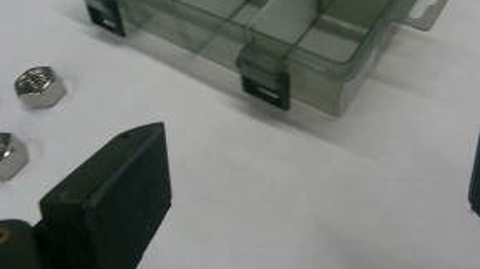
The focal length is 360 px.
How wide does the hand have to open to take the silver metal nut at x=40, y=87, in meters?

I'd put it at 0.023 meters.

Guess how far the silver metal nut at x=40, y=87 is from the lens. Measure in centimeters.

19.2 centimeters or so.

